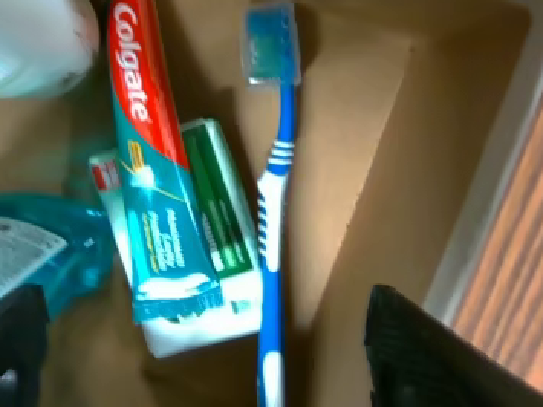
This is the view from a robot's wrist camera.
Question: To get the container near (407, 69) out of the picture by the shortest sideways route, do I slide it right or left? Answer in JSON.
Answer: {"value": "right"}

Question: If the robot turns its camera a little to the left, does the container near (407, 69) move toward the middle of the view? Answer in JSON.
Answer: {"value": "no"}

